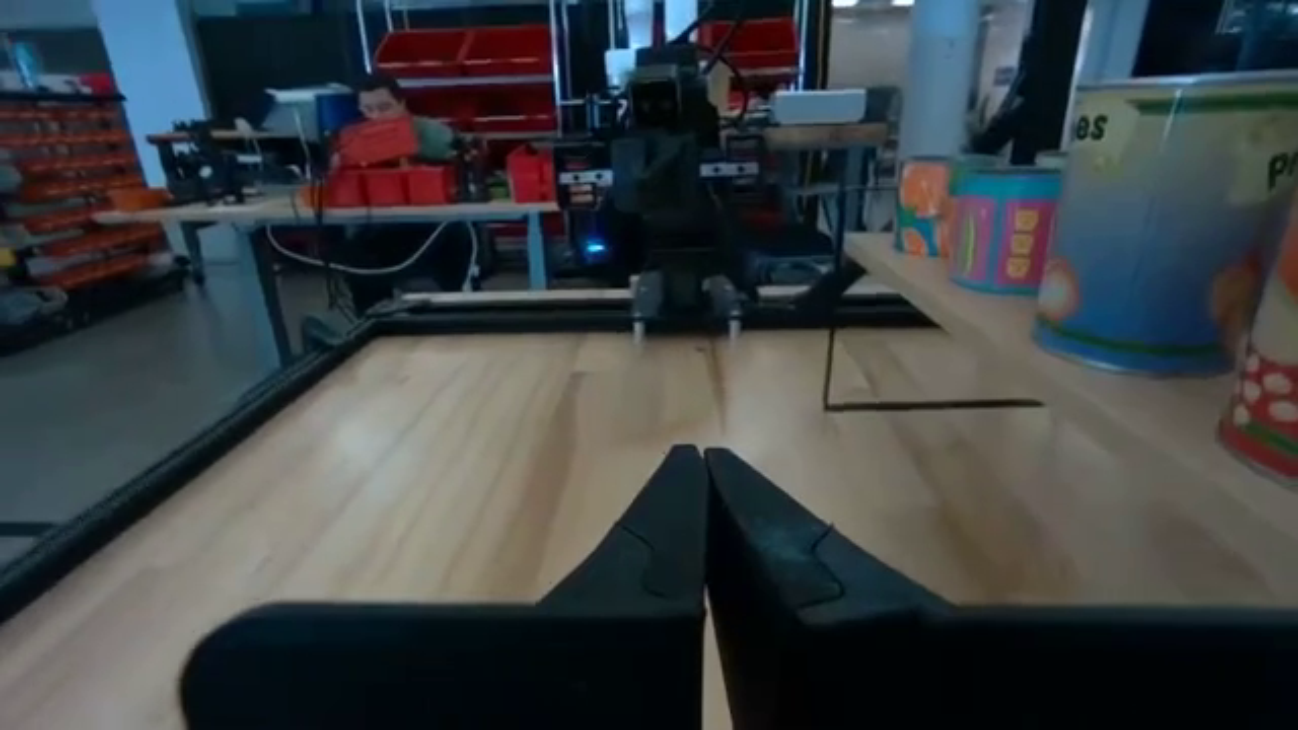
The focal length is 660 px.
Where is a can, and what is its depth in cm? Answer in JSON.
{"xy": [1183, 153], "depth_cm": 20.6}
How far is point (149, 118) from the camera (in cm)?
422.2
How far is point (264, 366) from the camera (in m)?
2.907
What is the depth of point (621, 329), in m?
0.757
